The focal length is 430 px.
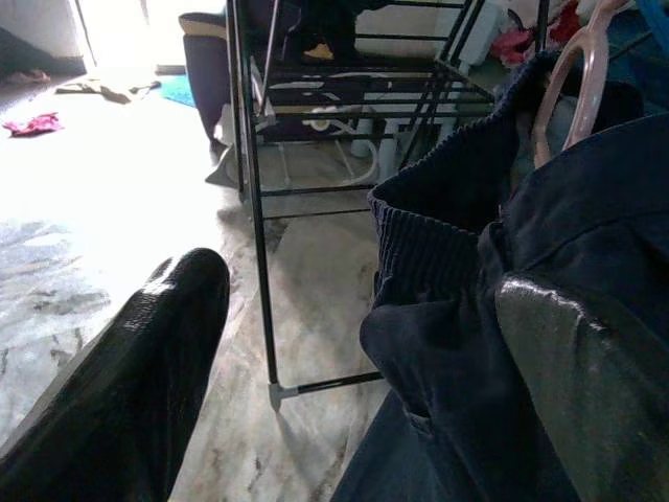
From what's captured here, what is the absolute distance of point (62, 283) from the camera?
3.439 feet

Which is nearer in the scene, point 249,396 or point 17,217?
point 249,396

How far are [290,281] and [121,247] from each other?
0.479 m

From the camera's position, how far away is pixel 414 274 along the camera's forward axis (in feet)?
0.554

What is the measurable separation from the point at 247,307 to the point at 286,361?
0.583ft

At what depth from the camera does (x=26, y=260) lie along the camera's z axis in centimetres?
110.1

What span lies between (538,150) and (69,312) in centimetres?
108.7

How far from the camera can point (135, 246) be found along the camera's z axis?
1.174 metres

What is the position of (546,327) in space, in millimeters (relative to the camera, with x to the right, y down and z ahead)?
(40, 15, 82)

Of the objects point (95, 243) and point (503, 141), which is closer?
point (503, 141)

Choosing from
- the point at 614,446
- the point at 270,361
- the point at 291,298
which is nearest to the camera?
the point at 614,446

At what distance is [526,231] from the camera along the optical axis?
138 millimetres

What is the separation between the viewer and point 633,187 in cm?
11.9

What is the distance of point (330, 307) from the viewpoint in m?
1.062

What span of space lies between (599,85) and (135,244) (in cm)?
121.8

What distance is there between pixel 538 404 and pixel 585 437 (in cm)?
1.4

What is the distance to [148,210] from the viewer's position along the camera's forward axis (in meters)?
1.308

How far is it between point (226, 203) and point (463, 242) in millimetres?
1274

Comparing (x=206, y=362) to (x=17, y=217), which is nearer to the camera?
(x=206, y=362)

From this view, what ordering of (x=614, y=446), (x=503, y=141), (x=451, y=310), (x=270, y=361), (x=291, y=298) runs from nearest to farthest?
(x=614, y=446) → (x=451, y=310) → (x=503, y=141) → (x=270, y=361) → (x=291, y=298)

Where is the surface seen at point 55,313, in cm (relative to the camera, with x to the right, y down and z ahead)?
(-65.4, 14.7, 97.9)

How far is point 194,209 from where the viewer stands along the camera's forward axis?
1.325 m

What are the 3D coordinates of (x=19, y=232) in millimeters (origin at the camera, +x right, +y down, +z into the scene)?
(-892, -47, 1183)
